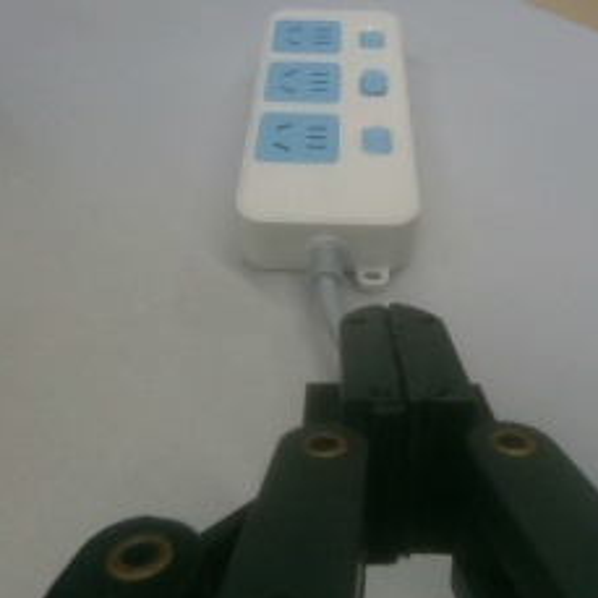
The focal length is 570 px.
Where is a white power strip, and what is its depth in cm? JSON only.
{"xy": [327, 189], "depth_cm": 22.2}
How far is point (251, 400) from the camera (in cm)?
19.8
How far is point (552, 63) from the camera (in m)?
0.333
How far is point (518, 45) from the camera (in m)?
0.345
